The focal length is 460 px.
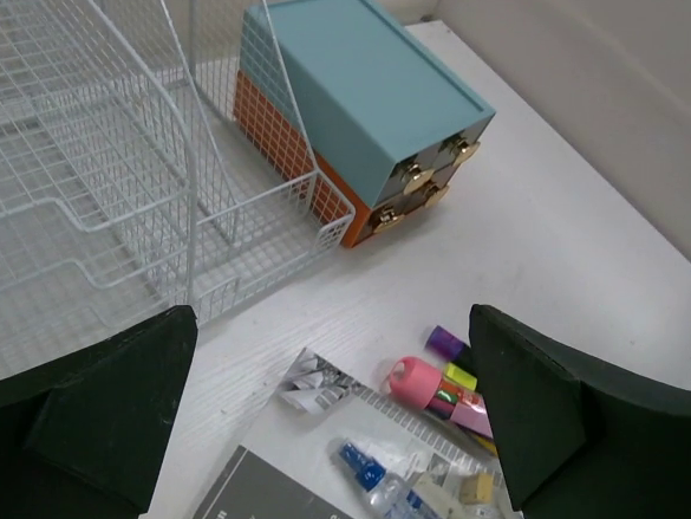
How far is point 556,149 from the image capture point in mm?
749

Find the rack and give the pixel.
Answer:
[84, 151]

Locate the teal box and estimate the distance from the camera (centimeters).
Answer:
[356, 80], 44.9 centimeters

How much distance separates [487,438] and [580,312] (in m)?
0.249

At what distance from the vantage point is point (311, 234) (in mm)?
522

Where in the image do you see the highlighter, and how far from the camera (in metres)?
(421, 382), 0.422 metres

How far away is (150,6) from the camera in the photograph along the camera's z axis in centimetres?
52.3

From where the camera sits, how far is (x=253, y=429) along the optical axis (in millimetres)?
376

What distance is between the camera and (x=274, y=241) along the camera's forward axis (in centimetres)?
50.4

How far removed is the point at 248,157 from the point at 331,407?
316mm

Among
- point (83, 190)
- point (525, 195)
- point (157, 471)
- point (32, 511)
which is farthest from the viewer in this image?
point (525, 195)

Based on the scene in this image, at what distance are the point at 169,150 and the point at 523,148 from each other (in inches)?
20.54

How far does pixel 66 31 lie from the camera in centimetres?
48.9

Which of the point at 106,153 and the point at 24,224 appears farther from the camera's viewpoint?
the point at 106,153

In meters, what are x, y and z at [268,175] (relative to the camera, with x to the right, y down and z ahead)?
(-0.091, -0.100, 0.551)

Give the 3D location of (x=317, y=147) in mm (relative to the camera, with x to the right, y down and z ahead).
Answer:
(-29, -115, 474)

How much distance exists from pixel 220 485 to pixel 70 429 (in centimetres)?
31.1

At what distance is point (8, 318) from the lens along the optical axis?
0.388m

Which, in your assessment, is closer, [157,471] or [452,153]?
[157,471]

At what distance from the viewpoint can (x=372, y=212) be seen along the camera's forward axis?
475 millimetres
